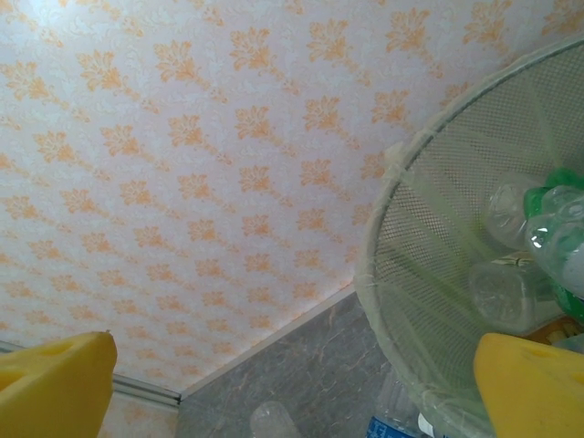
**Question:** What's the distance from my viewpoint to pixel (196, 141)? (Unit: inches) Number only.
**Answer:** 19.9

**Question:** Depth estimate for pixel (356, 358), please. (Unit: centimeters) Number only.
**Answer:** 59.2

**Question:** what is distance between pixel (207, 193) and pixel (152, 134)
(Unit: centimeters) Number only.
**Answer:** 12.1

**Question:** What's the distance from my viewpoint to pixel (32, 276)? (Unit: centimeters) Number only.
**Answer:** 66.6

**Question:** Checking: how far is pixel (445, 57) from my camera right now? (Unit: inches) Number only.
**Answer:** 17.5

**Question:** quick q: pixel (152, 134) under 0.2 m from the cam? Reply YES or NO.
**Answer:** NO.

